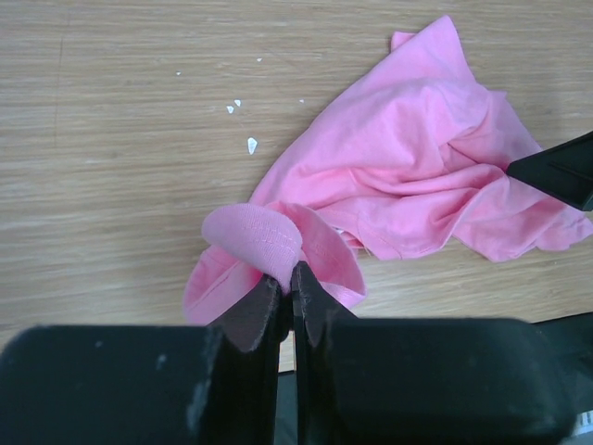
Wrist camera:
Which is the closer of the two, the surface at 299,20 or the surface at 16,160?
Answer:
surface at 16,160
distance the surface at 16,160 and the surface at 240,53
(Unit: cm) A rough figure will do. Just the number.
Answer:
23
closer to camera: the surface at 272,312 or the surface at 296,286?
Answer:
surface at 272,312
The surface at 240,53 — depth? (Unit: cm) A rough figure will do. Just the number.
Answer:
36
